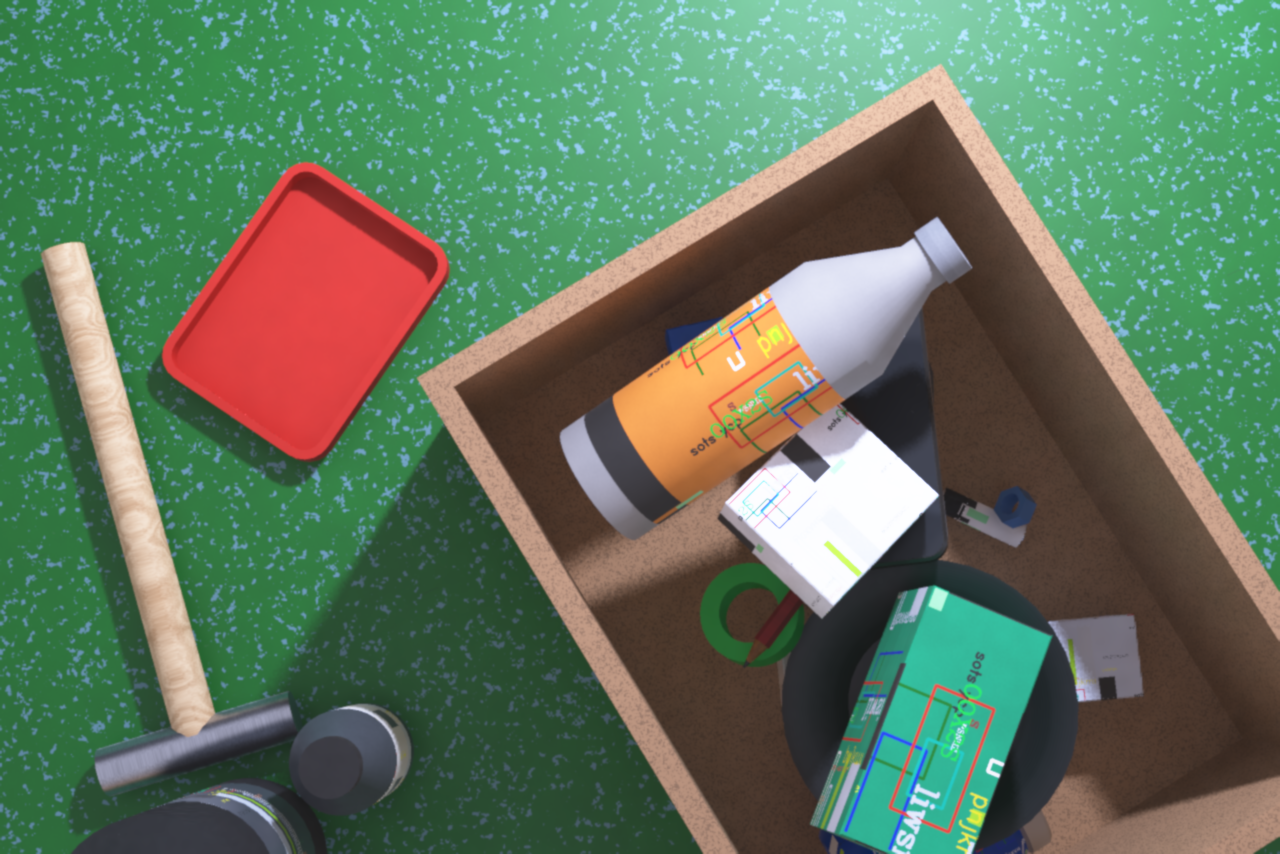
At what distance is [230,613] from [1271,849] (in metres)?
0.598

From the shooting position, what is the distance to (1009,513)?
43.02 inches

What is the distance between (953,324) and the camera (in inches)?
44.10

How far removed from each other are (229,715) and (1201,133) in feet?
2.115

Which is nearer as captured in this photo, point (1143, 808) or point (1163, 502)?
point (1163, 502)

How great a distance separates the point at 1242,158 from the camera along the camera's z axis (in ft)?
3.723

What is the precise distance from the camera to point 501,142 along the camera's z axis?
113.3cm

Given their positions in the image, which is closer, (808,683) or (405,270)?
(808,683)

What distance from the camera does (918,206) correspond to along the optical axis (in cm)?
110.1

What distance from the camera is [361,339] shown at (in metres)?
1.117

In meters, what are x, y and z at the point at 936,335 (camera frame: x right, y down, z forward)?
(0.169, -0.052, 1.119)

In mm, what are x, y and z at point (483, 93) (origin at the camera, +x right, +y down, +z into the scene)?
(-91, -193, 1136)

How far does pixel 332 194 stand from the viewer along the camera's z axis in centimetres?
112.6

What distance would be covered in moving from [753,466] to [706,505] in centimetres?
3.5

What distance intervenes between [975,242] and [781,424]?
0.560 feet

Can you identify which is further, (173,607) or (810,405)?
(173,607)

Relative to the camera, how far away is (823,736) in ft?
3.383
